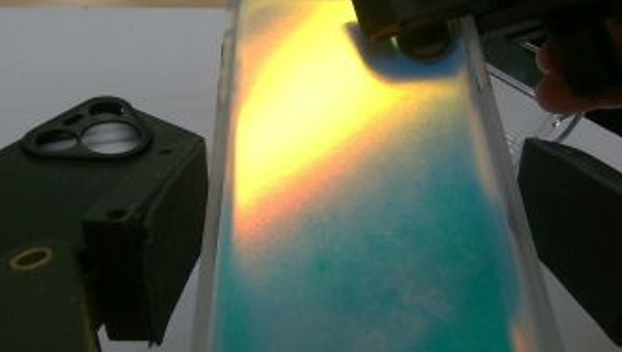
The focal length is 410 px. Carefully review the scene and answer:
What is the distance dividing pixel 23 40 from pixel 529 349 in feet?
1.18

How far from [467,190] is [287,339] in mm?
46

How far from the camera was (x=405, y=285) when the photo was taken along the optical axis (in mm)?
77

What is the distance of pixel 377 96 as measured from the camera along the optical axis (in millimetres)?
94

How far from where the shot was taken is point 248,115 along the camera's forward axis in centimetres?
9.3

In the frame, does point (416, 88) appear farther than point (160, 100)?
No

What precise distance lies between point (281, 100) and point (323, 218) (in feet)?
0.10

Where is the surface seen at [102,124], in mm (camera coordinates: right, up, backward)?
(-116, 29, -226)

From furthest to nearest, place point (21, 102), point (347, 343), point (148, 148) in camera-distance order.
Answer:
point (21, 102)
point (148, 148)
point (347, 343)

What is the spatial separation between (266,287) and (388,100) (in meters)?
0.05

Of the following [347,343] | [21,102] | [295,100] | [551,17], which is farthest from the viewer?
[21,102]

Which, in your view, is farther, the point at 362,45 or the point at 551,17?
the point at 551,17

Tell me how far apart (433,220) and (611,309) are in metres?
0.03

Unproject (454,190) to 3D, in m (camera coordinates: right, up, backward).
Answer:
(0.030, -0.003, -0.084)

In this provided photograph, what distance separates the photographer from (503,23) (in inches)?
5.38

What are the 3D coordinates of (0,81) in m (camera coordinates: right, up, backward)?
(-0.193, 0.059, -0.253)

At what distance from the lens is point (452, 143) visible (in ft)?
0.29

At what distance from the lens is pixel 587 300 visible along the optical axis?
0.08m

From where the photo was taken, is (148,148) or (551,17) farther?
(148,148)

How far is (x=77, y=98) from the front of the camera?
256 millimetres

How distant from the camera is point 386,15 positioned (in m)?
0.10

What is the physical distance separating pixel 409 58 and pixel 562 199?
0.154ft

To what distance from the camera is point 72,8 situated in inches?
13.85
